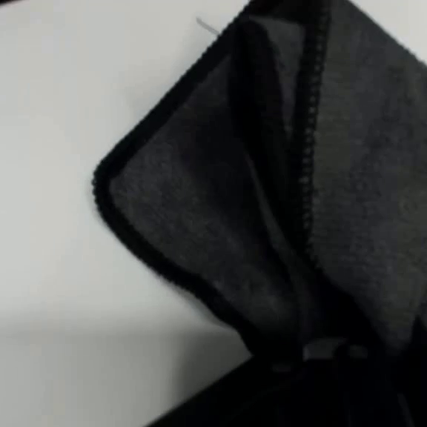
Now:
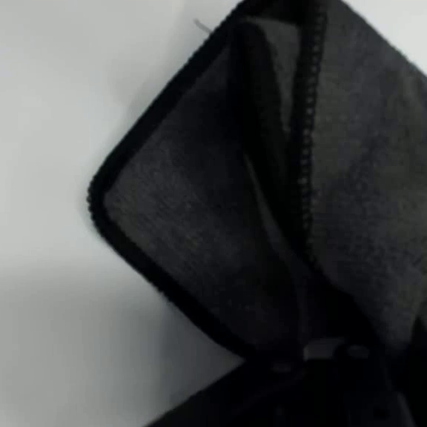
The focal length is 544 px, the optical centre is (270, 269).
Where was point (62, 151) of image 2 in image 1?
out of view
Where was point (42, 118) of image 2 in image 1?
out of view
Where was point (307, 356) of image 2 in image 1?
on the gripper
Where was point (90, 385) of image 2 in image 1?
out of view
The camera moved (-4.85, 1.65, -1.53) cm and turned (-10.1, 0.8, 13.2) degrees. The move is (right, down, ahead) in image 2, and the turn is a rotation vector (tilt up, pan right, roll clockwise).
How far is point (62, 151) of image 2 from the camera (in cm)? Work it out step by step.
Same point in image 1: out of view, so can't triangulate
Estimated depth ≈ 18.8 cm
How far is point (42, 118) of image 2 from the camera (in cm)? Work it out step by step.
Same point in image 1: out of view, so can't triangulate
Estimated depth ≈ 18.8 cm
